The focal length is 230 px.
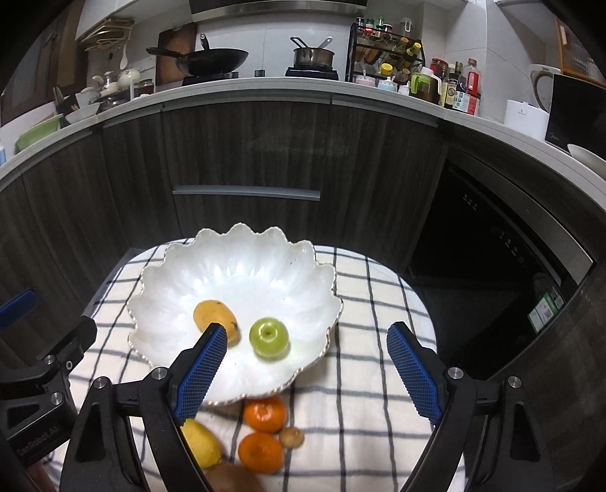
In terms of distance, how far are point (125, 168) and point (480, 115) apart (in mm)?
1424

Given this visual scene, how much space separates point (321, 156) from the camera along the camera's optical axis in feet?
2.31

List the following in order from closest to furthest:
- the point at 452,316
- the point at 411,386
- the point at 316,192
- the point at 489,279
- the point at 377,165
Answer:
the point at 411,386
the point at 489,279
the point at 452,316
the point at 377,165
the point at 316,192

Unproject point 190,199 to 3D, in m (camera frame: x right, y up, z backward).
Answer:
(-0.461, 0.243, -0.819)

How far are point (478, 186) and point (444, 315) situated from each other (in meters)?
0.39

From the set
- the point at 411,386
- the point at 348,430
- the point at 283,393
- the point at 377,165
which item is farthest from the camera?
the point at 377,165

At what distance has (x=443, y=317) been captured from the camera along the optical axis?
2.038ft

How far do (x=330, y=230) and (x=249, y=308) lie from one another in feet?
1.99

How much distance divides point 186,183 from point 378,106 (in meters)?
0.74

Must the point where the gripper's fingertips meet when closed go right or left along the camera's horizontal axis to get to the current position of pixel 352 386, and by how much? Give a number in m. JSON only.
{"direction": "right", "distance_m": 0.055}

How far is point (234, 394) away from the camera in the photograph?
216 millimetres

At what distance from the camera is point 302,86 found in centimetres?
53.9

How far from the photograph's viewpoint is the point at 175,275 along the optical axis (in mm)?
329

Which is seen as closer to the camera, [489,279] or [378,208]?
[489,279]

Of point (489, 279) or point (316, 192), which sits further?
point (316, 192)

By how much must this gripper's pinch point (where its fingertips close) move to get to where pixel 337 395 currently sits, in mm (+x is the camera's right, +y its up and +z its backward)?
(36, -128, -119)

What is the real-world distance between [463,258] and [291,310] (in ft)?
1.67

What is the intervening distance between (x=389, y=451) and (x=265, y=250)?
34.8 cm

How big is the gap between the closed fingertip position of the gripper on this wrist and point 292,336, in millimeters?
185

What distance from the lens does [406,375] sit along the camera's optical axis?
8.5 centimetres

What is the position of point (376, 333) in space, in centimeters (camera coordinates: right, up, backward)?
(10.3, -10.8, -32.1)

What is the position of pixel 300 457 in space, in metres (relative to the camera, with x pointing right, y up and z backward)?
(-0.007, -0.213, -0.185)

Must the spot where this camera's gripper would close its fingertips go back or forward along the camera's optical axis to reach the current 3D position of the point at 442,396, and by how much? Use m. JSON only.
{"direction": "back", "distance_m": 0.070}

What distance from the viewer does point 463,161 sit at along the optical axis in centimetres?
52.0

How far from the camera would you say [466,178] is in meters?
0.52

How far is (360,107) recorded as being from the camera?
1.917 feet

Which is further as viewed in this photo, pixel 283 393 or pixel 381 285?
pixel 381 285
